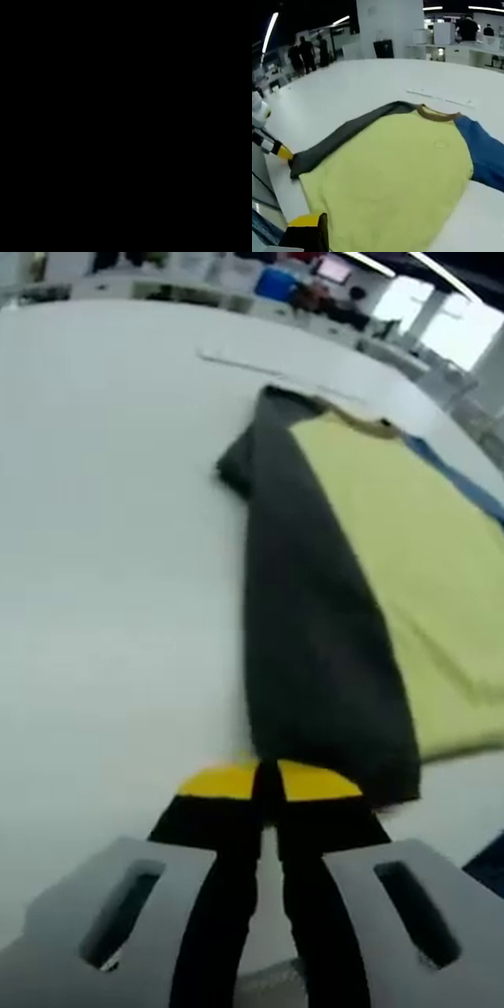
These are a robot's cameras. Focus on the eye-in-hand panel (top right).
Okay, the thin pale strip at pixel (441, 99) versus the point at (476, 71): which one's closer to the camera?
The thin pale strip at pixel (441, 99)
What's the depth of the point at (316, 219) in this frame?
83 mm
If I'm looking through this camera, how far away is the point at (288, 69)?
4585 mm
